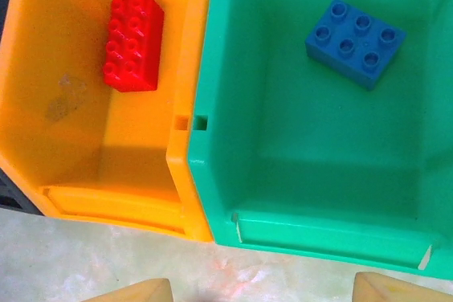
length (the small blue brick at [348, 40]) (cm): 4.8
the small blue brick at [348, 40] vs the orange bin at [94, 153] farther: orange bin
